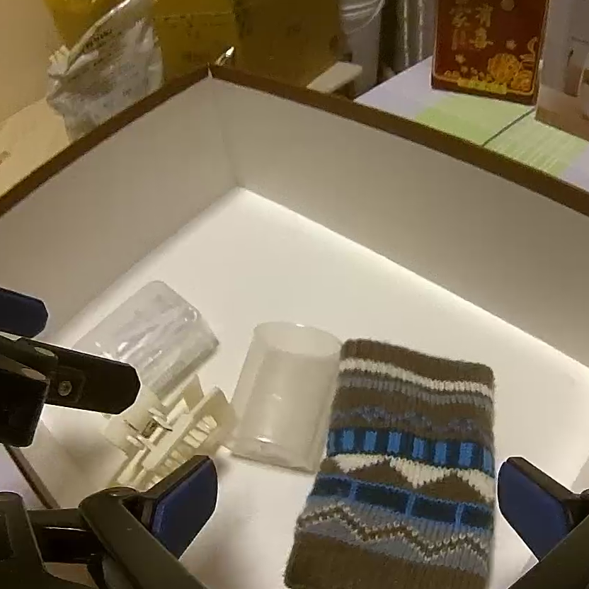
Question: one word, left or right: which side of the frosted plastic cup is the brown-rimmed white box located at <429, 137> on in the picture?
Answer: right

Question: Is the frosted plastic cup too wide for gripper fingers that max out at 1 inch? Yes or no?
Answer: yes

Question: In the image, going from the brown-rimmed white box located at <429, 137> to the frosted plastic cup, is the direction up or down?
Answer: down

